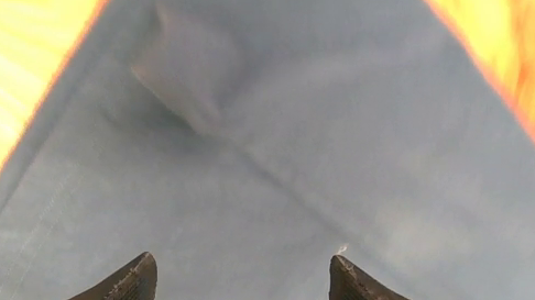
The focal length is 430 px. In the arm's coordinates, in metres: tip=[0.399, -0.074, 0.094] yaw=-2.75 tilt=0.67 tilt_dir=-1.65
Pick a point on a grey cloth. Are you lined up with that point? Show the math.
Grey cloth: pixel (364, 144)
Where the gripper would land if lowered straight down: (189, 209)
Error right in the image ≈ 0.101 m
Error up in the image ≈ 0.031 m
Image right, in the arm's axes = (cos(yaw), sin(yaw)) = (cos(-2.75), sin(-2.75)) = (-0.924, -0.382)
Image up, in the arm's axes = (-sin(yaw), cos(yaw)) = (0.382, -0.924)
Move = error right * image right + error up * image up = 0.101 * (-0.924, -0.382) + 0.031 * (0.382, -0.924) = (-0.081, -0.067) m
New position = tip + move = (0.399, -0.074) + (-0.081, -0.067) = (0.318, -0.141) m
Distance to move = sqrt((-0.081)^2 + (-0.067)^2) = 0.105 m
Lined up (within 0.02 m)? 0.105 >= 0.02, so no
